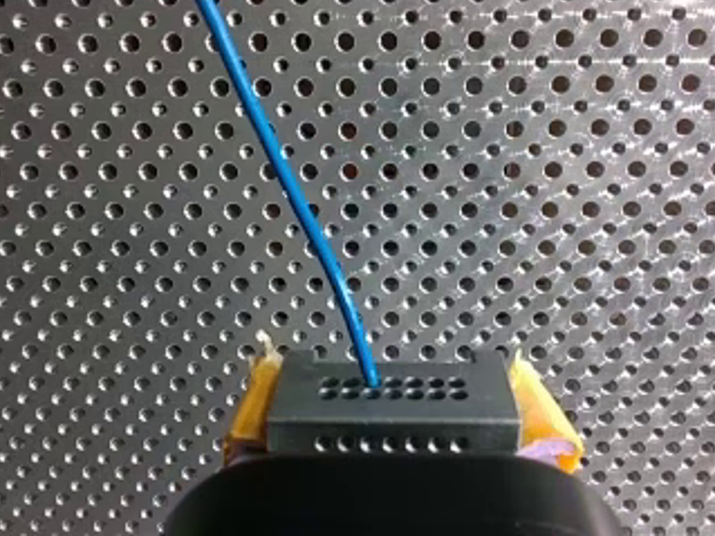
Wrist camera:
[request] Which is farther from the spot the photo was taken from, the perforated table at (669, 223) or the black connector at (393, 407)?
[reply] The perforated table, it's more distant.
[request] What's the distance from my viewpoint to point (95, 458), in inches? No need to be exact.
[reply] 16 inches, roughly.
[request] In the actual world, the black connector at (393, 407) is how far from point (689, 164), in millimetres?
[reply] Best guess: 278 millimetres.
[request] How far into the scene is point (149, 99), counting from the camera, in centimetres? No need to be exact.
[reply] It's roughly 33 centimetres from the lens.
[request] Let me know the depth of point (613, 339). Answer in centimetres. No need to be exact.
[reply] The depth is 36 centimetres.
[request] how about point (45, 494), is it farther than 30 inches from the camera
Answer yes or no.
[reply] no
